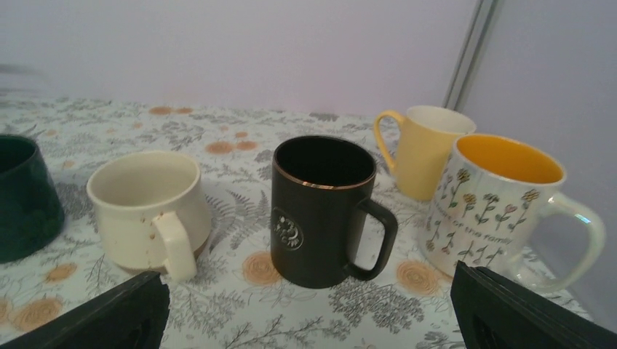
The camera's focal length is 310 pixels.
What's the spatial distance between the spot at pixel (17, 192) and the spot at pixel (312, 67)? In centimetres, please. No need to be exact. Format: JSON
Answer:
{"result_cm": 45}
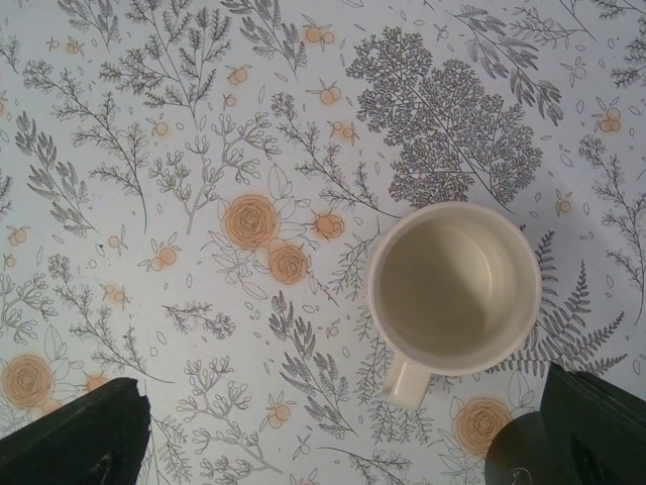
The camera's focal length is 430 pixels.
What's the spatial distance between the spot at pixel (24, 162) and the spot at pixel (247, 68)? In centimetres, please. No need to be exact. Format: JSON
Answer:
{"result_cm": 18}
